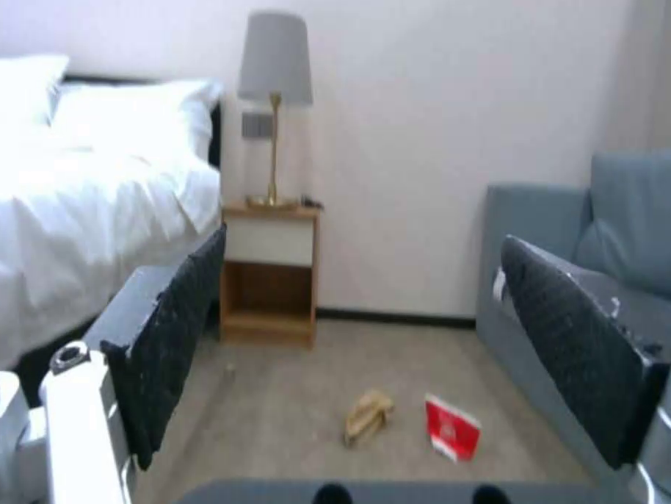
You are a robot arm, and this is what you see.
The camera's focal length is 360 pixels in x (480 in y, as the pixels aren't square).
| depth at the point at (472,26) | 169.8 cm |
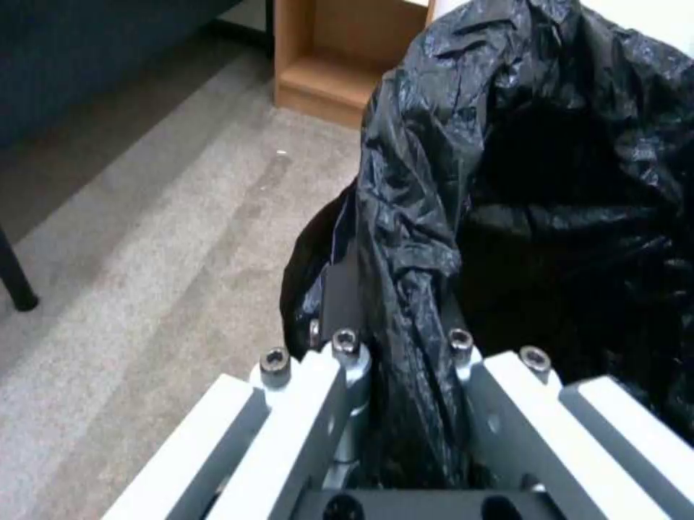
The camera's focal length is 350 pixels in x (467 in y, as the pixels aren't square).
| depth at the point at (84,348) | 50.8 cm |
